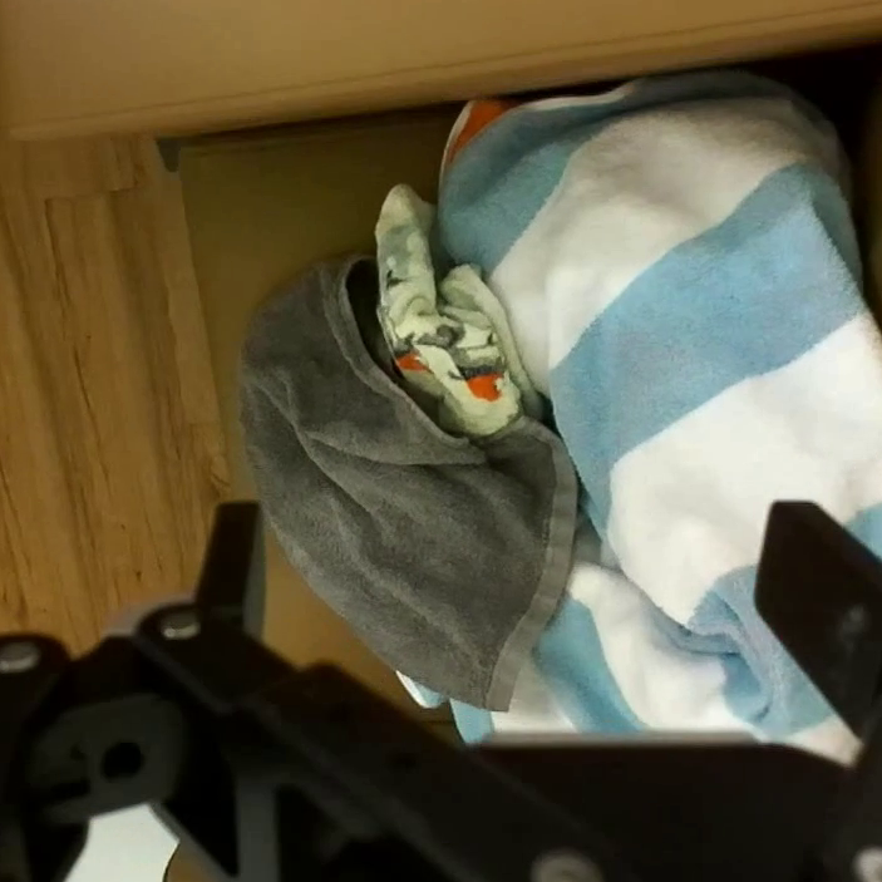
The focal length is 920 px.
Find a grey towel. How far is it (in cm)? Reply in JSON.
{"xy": [422, 516], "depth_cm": 67.8}
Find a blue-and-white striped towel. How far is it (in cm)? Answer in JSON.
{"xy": [645, 211], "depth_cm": 58.3}
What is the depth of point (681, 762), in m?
0.095
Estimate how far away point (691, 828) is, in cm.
8.5
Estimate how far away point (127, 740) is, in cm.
11.3
